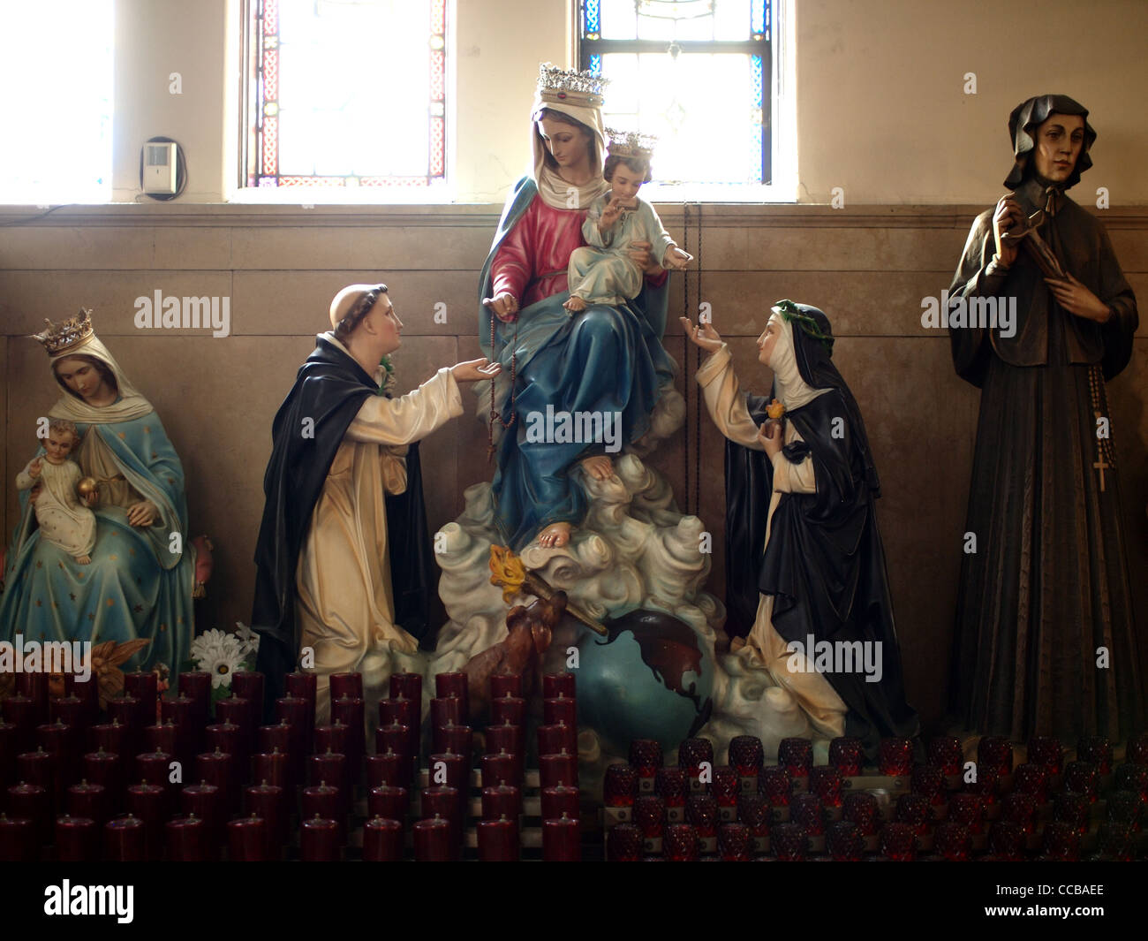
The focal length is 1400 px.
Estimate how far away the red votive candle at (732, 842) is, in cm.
492.6
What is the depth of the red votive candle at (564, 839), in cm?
466.0
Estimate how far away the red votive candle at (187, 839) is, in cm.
461.3
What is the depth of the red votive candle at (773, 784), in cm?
523.8
